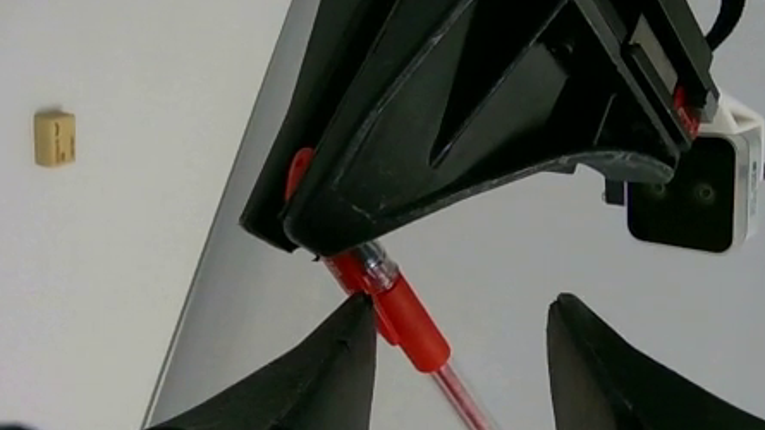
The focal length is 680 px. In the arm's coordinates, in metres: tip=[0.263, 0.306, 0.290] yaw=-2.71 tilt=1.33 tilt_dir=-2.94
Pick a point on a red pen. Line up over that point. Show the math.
Red pen: at (363, 269)
Where the gripper would land: (395, 290)
Gap right in the image ~ 0.001 m
Gap up in the image ~ 0.006 m
Image right, in the arm's axes = (cos(yaw), sin(yaw)) = (cos(-2.71), sin(-2.71)) = (-0.908, -0.418)
Image up, in the arm's axes = (-sin(yaw), cos(yaw)) = (0.418, -0.908)
Move = gap right * image right + gap up * image up = 0.001 * (-0.908, -0.418) + 0.006 * (0.418, -0.908) = (0.002, -0.006) m
Goal = tip + move = (0.263, 0.306) + (0.002, -0.006) = (0.265, 0.300) m
Distance to move = sqrt(0.002**2 + (-0.006)**2) = 0.006 m
Lined up before the move (within 0.02 m)? 0.006 < 0.02, so yes
